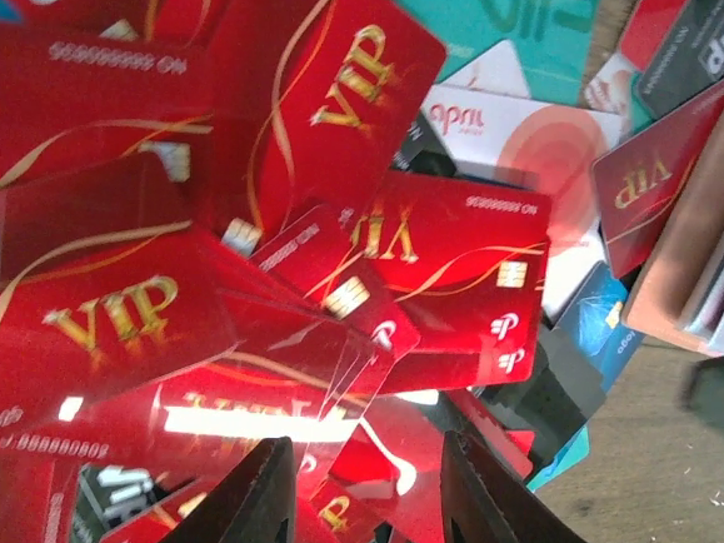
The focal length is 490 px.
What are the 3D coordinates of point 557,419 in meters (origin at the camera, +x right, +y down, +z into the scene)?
(0.081, 0.061, 0.199)

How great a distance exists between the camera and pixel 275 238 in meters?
0.131

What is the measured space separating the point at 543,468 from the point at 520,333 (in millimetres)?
76

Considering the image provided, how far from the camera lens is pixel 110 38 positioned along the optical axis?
110 mm

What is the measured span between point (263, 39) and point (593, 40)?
0.116m

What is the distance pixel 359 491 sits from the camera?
0.540 feet

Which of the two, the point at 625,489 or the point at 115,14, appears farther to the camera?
the point at 625,489

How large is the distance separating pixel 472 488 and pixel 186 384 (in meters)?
0.085

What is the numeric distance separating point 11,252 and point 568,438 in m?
0.207

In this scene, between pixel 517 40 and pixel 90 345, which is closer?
pixel 90 345

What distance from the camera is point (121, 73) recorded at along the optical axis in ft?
0.367

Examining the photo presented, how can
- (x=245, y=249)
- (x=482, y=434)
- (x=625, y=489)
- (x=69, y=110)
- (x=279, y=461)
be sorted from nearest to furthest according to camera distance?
(x=279, y=461) → (x=69, y=110) → (x=245, y=249) → (x=482, y=434) → (x=625, y=489)

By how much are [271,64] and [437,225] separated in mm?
65

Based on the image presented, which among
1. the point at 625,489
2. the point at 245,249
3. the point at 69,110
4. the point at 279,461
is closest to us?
the point at 279,461

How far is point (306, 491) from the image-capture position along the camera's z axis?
15.4 centimetres

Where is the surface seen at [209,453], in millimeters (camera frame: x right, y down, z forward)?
(-43, 51, 137)

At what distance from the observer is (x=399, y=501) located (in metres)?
0.174

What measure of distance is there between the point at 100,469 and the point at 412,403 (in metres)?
0.095

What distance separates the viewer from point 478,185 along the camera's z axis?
0.154 metres

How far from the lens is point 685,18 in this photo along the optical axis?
0.585ft

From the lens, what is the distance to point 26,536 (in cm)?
12.9

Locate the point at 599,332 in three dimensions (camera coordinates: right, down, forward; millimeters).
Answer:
(102, 26, 207)

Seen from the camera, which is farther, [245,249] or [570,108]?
[570,108]
